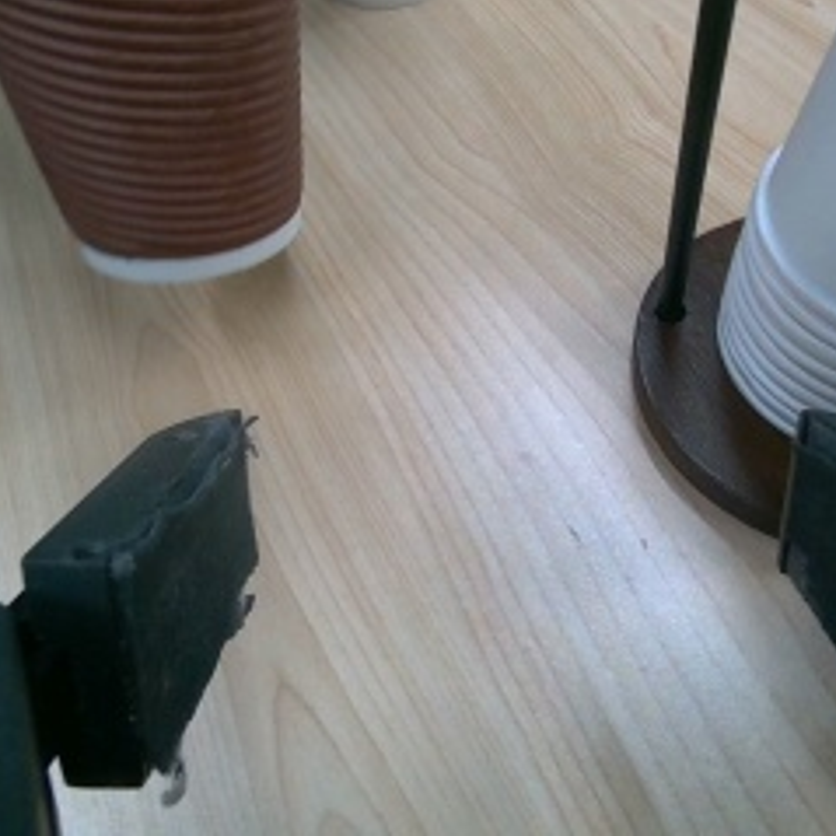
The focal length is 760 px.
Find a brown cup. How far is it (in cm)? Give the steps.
Pixel: (145, 78)
Endpoints: (26, 138), (299, 138)
Apparent size = 299 - 26 = 273 px
Real size ≈ 6.8 cm
Depth = focal length · real size / apparent size = 760 · 6.8 / 273 = 18.9 cm
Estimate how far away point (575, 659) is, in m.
0.177
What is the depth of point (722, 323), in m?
0.198
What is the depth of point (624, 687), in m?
0.173
